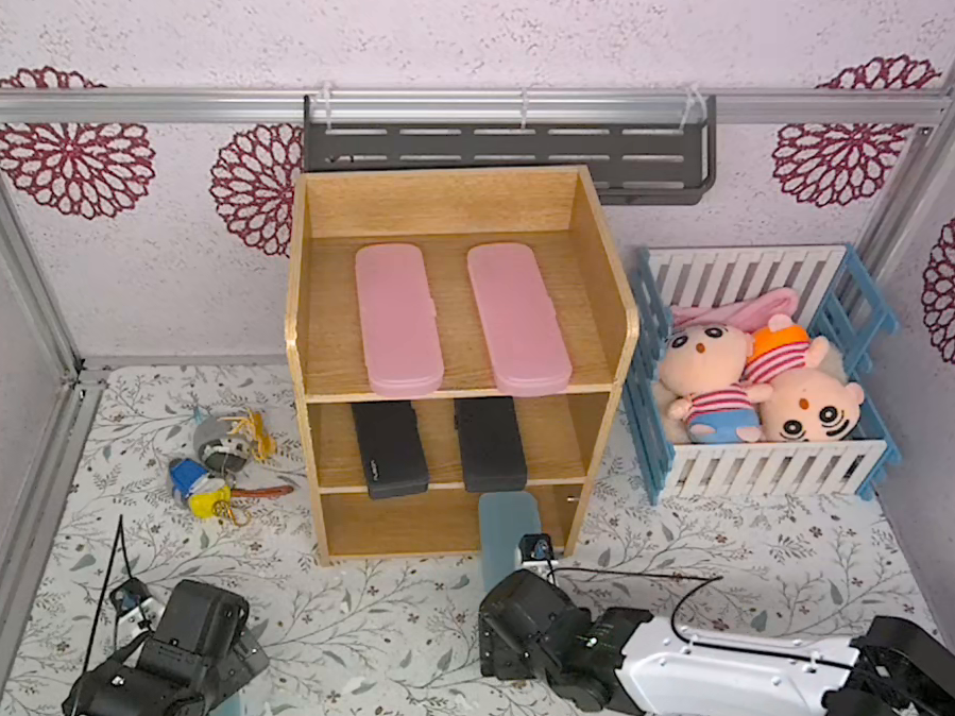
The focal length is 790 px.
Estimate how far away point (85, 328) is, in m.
1.231
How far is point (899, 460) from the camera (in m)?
0.996
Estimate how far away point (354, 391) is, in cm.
76.8
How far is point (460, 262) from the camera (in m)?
0.878
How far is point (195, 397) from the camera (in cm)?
119.9
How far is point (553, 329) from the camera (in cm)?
79.9
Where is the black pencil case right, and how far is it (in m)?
(494, 420), 0.925 m
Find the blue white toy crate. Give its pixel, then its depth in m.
(843, 303), 1.154 m
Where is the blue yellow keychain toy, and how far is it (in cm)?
(208, 496), 103.2 cm
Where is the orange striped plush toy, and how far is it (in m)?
(801, 395), 1.015 m
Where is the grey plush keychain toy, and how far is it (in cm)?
(221, 453), 105.7 cm
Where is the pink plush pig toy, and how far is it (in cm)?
(703, 356), 103.1 cm
